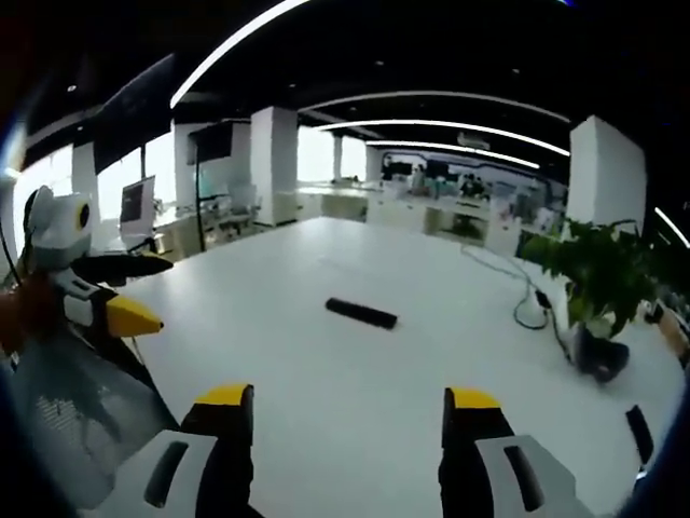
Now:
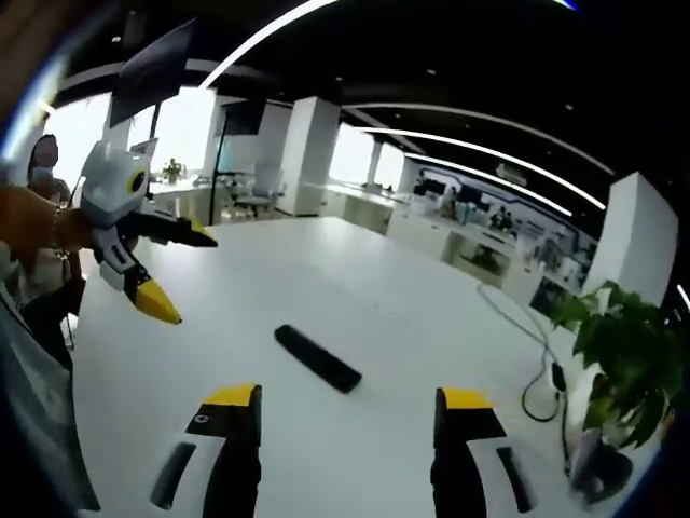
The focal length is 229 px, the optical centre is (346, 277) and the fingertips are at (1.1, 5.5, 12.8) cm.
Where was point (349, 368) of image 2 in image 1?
[387, 314]
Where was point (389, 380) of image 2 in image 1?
[417, 317]
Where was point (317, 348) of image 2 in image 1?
[359, 306]
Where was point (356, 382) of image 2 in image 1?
[395, 321]
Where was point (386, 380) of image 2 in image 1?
[416, 317]
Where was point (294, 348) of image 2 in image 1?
[343, 309]
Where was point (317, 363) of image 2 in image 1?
[363, 314]
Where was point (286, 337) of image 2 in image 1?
[335, 305]
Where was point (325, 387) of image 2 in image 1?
[372, 329]
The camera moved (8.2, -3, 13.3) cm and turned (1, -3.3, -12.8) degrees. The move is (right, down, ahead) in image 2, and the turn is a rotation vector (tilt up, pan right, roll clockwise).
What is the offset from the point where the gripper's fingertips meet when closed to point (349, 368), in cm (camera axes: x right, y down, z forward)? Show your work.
Match in image 1: (387, 314)
Lens distortion: small
With the camera's turn undone = (387, 314) rotated by (-1, 3.3, 12.8) degrees = (391, 328)
Disparity in x = 391 − 349 = 42 px
Pixels from centre = 391 − 346 = 45 px
Depth = (focal length × move right − pixels from centre × move ahead) ÷ disparity = (229 × 8.2 − 45 × 13.3) ÷ 42 = (1877.8 − 598.5) ÷ 42 = 1279.3 ÷ 42 = 30.5 cm
Right of the camera ≈ 0.4 cm
Down from the camera ≈ 12.8 cm
Offset = (right, down, depth) − fingertips = (0.4, 12.8, 30.5) − (1.1, 5.5, 12.8) = (-0.7, 7.3, 17.7) cm
Would the fingertips close on that exact spot? no
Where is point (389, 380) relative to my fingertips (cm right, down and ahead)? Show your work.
Match in image 1: (417, 317)
Lens distortion: too large to triangulate
Depth ≈ 31.3 cm
Right of the camera ≈ 6.4 cm
Down from the camera ≈ 15.3 cm
Offset = (right, down, depth) − fingertips = (6.4, 15.3, 31.3) − (1.1, 5.5, 12.8) = (5.3, 9.8, 18.5) cm
Would the fingertips close on that exact spot? no
